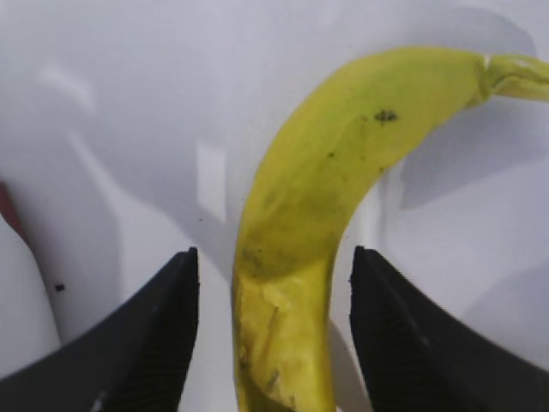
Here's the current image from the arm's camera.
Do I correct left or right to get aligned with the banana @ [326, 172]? right
